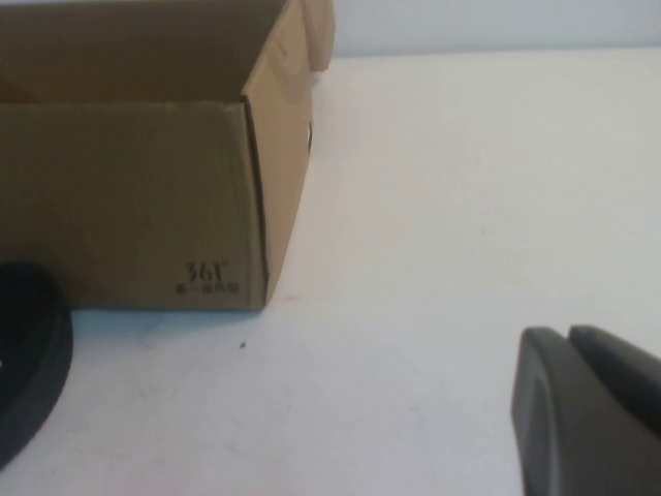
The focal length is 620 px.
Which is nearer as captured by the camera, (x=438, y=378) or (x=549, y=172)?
(x=438, y=378)

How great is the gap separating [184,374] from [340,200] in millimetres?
202

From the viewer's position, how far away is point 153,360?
0.36 metres

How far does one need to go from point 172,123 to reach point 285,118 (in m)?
0.12

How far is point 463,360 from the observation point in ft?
1.16

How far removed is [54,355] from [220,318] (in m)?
0.10

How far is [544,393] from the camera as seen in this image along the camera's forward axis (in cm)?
10.0

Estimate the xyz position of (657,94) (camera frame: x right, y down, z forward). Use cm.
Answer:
(34.1, -16.3, 63.6)

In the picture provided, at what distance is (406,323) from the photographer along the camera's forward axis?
0.38 meters

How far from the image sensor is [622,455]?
0.07m

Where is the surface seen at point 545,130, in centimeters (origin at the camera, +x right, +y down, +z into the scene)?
(20.7, -11.5, 57.8)

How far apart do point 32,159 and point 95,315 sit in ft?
0.37

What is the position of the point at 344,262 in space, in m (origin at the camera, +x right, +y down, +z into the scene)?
(0.016, 0.006, 0.429)

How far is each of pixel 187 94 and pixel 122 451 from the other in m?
0.32

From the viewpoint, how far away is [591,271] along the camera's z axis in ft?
1.35

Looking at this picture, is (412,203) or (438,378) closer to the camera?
(438,378)

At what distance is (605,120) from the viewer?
59.3cm

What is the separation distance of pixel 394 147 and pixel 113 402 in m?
0.34

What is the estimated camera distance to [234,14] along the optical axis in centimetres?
48.8

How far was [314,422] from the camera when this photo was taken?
32.2 centimetres

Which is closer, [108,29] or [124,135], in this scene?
[124,135]
